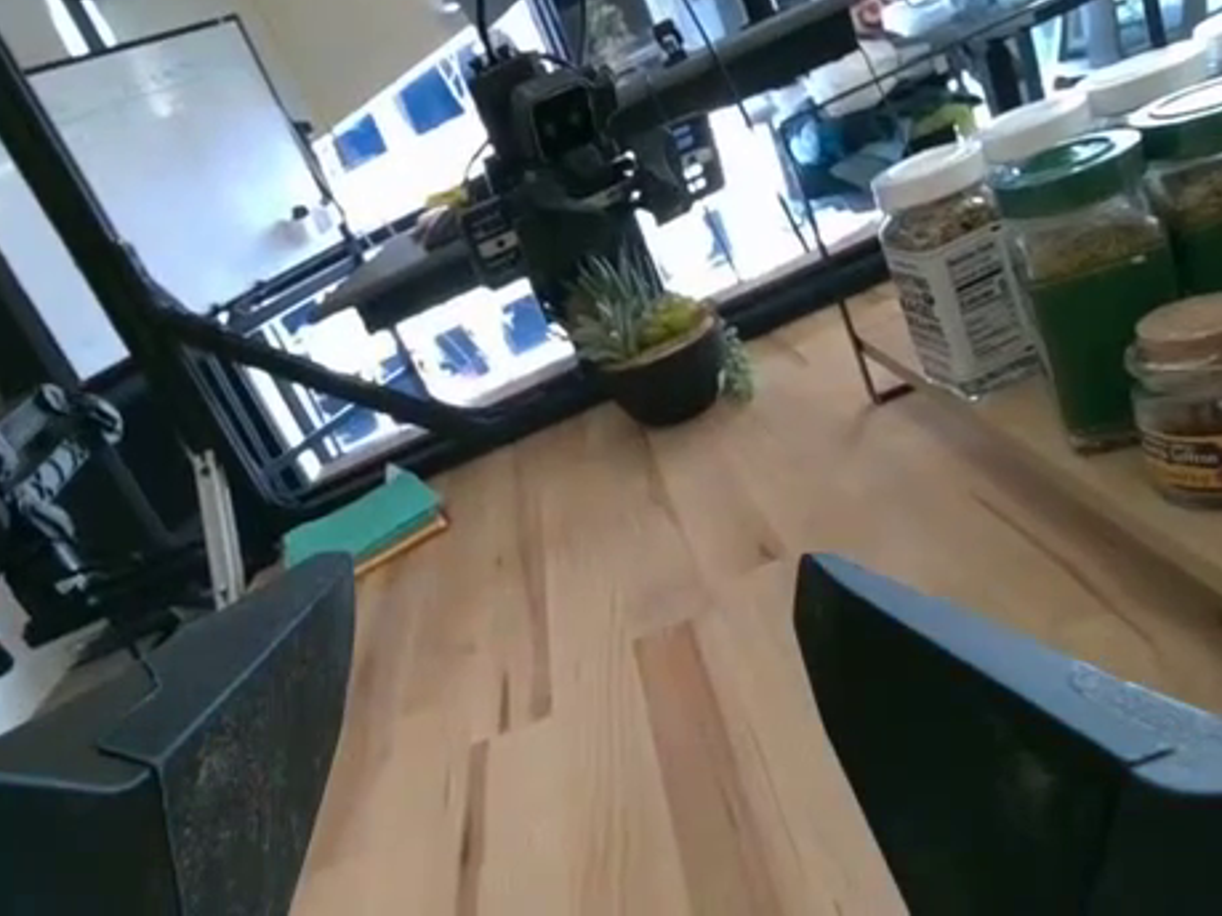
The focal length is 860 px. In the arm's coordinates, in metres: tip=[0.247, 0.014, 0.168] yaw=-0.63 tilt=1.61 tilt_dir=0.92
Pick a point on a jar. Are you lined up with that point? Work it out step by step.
Jar: at (1218, 398)
Where the gripper would land if lowered straight down: below the image
Error right in the image ~ 0.180 m
Error up in the image ~ 0.146 m
Image right, in the arm's axes = (cos(yaw), sin(yaw)) = (cos(-0.63), sin(-0.63)) = (0.808, -0.589)
Image up, in the arm's axes = (-sin(yaw), cos(yaw)) = (0.589, 0.808)
Move = error right * image right + error up * image up = 0.180 * (0.808, -0.589) + 0.146 * (0.589, 0.808) = (0.231, 0.012) m
Goal = tip + move = (0.247, 0.014) + (0.231, 0.012) = (0.478, 0.026) m
Distance to move = sqrt(0.231**2 + 0.012**2) = 0.231 m
Lined up (within 0.02 m)? 0.231 >= 0.02, so no
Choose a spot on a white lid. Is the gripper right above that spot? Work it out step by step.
White lid: at (941, 171)
Where the gripper would land if lowered straight down: below the image
Error right in the image ~ 0.178 m
Error up in the image ~ 0.277 m
Image right, in the arm's axes = (cos(yaw), sin(yaw)) = (cos(-0.63), sin(-0.63)) = (0.808, -0.589)
Image up, in the arm's axes = (-sin(yaw), cos(yaw)) = (0.589, 0.808)
Move = error right * image right + error up * image up = 0.178 * (0.808, -0.589) + 0.277 * (0.589, 0.808) = (0.307, 0.119) m
Goal = tip + move = (0.247, 0.014) + (0.307, 0.119) = (0.554, 0.133) m
Distance to move = sqrt(0.307**2 + 0.119**2) = 0.329 m
Lined up (within 0.02 m)? 0.329 >= 0.02, so no
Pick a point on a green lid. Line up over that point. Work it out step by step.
Green lid: at (1087, 169)
Where the gripper would land if lowered straight down: below the image
Error right in the image ~ 0.185 m
Error up in the image ~ 0.193 m
Image right, in the arm's axes = (cos(yaw), sin(yaw)) = (cos(-0.63), sin(-0.63)) = (0.808, -0.589)
Image up, in the arm's axes = (-sin(yaw), cos(yaw)) = (0.589, 0.808)
Move = error right * image right + error up * image up = 0.185 * (0.808, -0.589) + 0.193 * (0.589, 0.808) = (0.263, 0.047) m
Goal = tip + move = (0.247, 0.014) + (0.263, 0.047) = (0.510, 0.061) m
Distance to move = sqrt(0.263**2 + 0.047**2) = 0.267 m
Lined up already (within 0.02 m)? 0.267 >= 0.02, so no
